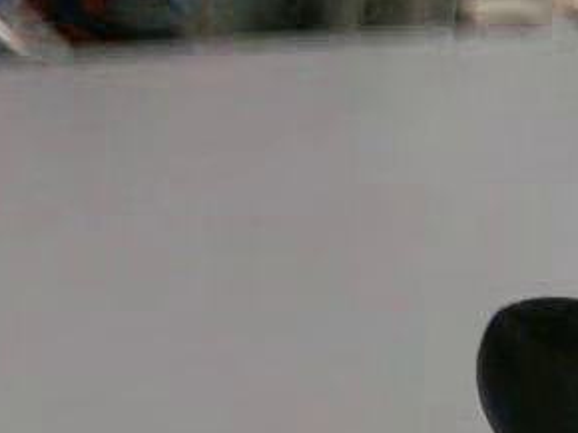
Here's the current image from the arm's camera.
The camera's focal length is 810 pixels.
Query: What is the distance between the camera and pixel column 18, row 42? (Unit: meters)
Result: 0.889
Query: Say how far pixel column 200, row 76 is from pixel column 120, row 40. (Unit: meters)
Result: 0.140
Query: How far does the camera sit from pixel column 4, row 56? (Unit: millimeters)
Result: 839
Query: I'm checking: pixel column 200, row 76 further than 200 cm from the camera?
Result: nope
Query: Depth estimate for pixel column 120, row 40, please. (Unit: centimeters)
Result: 91.8
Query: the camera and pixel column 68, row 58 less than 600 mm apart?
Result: nope
